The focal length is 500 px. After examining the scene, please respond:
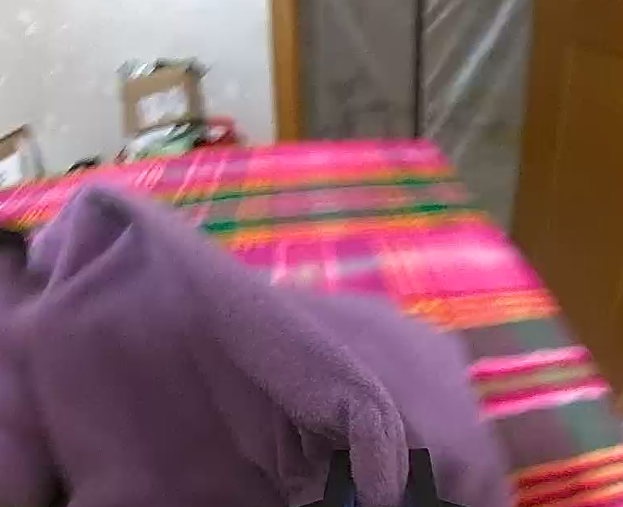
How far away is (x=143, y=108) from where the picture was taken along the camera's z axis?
1.246 meters

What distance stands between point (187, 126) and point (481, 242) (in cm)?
107.1

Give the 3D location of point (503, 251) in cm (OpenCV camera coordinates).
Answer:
(14.4, -0.4, 36.0)

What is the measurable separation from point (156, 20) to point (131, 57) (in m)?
0.126

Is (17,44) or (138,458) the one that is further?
(17,44)

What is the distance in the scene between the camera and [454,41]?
154.7 centimetres

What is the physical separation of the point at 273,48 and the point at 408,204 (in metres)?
1.017

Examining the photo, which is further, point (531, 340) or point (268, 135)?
point (268, 135)

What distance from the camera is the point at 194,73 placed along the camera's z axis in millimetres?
1287

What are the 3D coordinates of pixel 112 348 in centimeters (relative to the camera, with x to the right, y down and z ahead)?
(-6.6, 2.8, 15.4)

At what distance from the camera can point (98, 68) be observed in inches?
51.69

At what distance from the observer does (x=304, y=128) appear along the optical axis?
1.535m

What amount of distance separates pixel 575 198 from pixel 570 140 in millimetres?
166

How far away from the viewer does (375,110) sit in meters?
1.659

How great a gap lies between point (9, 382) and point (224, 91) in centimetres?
130.2

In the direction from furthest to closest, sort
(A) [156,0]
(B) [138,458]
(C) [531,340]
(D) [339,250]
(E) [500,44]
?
(E) [500,44], (A) [156,0], (D) [339,250], (C) [531,340], (B) [138,458]

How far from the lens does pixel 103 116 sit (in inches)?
54.15

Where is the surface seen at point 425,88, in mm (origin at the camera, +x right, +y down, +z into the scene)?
(367, -571, 1627)

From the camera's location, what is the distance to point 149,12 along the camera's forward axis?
124.9 centimetres

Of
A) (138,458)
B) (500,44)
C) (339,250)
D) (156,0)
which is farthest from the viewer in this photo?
(500,44)

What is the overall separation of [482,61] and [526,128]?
11.08 inches

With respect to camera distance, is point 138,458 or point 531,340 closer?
point 138,458

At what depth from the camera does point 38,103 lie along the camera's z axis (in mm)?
1344
